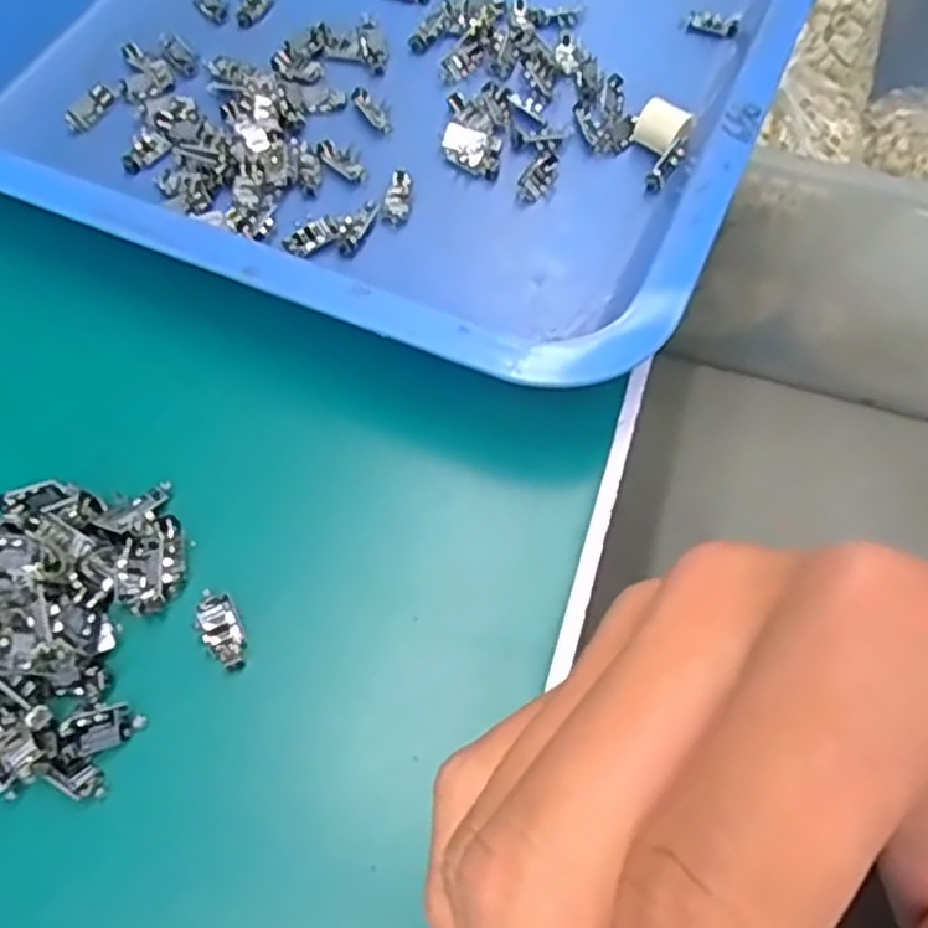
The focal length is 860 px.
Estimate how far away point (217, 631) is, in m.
0.27
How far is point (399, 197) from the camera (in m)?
0.35
